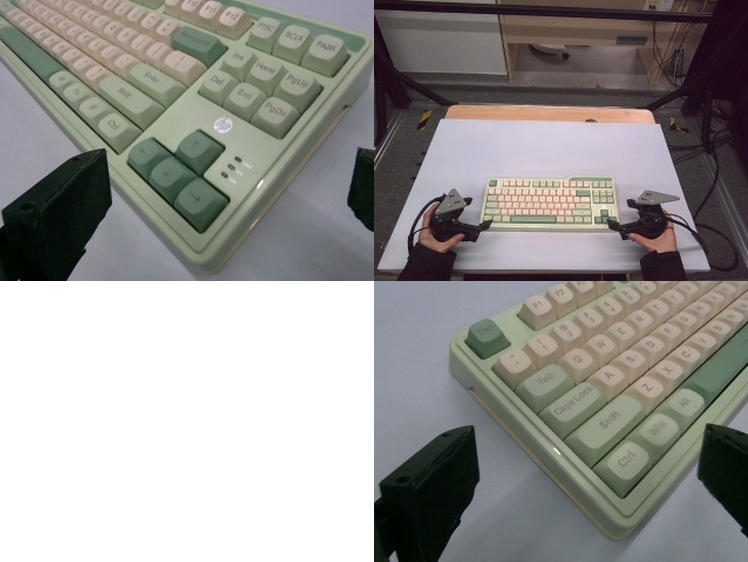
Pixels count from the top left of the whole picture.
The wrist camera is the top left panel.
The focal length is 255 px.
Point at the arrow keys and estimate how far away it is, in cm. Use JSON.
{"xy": [180, 172], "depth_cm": 11.8}
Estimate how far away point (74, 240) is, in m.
0.070
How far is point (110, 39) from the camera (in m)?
0.198
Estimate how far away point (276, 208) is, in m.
0.128
